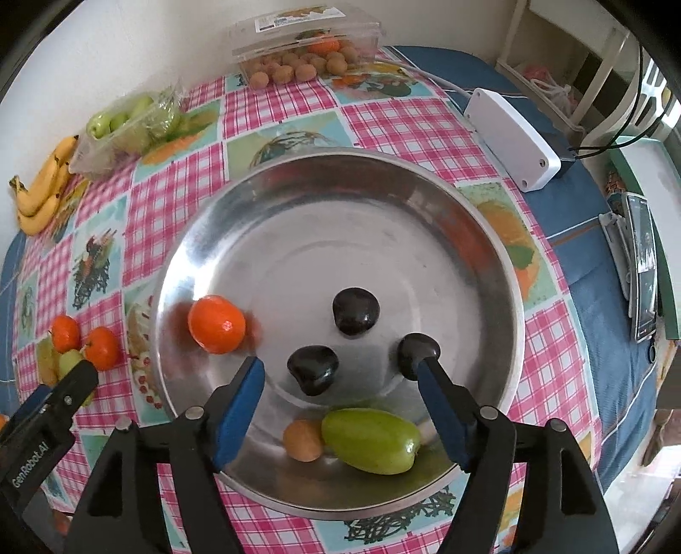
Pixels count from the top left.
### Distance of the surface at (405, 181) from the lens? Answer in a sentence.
From the lens, the surface at (405, 181) is about 0.161 m away.

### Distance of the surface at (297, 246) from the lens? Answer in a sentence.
From the lens, the surface at (297, 246) is about 0.176 m away.

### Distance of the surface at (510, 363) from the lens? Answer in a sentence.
From the lens, the surface at (510, 363) is about 0.120 m away.

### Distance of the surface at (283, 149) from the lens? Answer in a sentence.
From the lens, the surface at (283, 149) is about 0.203 m away.

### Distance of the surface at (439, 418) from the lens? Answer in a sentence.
From the lens, the surface at (439, 418) is about 0.079 m away.

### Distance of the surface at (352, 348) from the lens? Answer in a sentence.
From the lens, the surface at (352, 348) is about 0.158 m away.

